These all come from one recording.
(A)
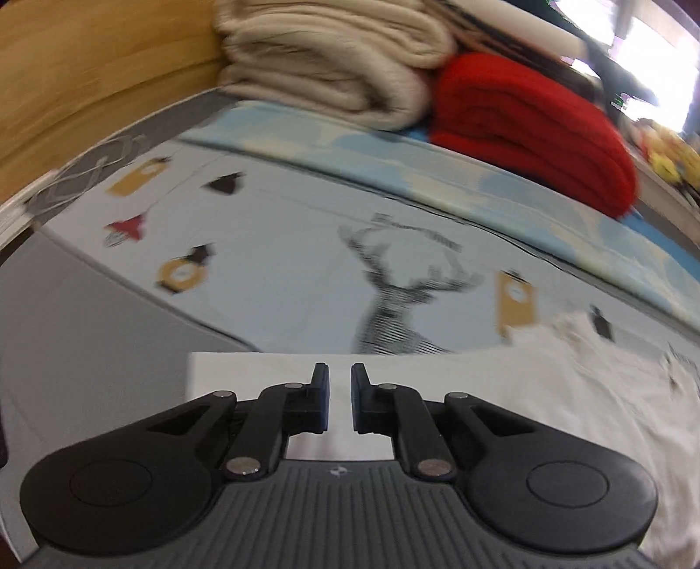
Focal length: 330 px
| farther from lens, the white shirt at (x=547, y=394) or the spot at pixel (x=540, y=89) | The spot at pixel (x=540, y=89). |
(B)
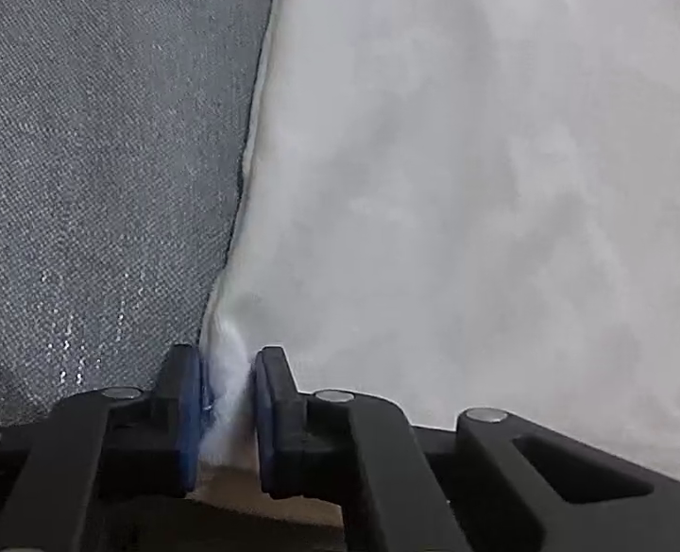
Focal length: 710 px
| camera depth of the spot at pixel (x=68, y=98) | 18 centimetres. |
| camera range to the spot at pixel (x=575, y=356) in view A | 34 centimetres. |
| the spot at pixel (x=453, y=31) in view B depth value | 22 centimetres. |
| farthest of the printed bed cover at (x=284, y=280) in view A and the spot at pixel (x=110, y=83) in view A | The spot at pixel (x=110, y=83) in view A. |
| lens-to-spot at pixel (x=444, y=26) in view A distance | 53 centimetres. |
